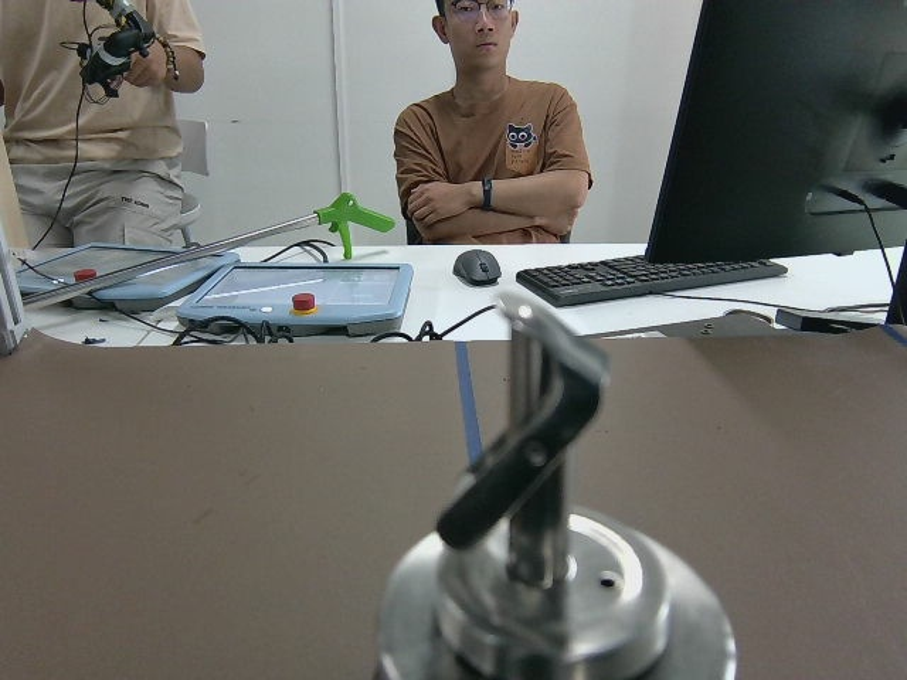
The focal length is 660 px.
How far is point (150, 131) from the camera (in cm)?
151.7
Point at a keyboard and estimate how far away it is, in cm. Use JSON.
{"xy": [621, 276], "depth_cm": 103.8}
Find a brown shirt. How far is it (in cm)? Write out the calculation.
Position in the image: (525, 133)
Opposite edges: (396, 160), (580, 125)
Span in the image = √((580 − 396)² + (160 − 125)²) = 187 px
True span ≈ 42.5 cm
Distance = focal length × true span ÷ span in the image = 660 × 42.5 ÷ 187 = 150.0 cm
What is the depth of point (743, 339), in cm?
60.6
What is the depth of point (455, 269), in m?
1.093
